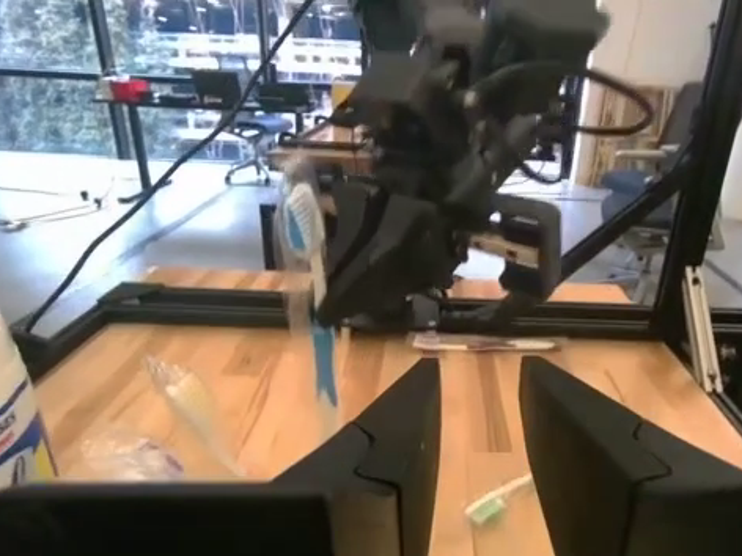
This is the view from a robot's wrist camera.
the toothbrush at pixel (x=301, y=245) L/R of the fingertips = left
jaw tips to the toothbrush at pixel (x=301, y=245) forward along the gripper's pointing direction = 13.8 centimetres
